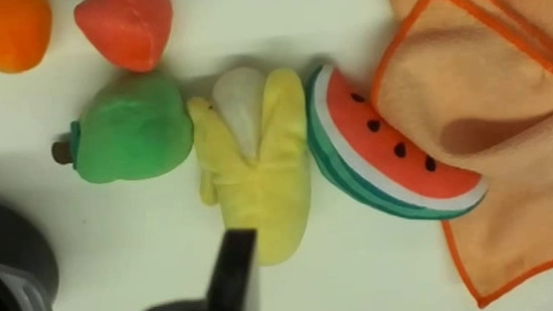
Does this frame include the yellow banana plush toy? Yes.
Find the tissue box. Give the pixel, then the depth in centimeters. Not found.
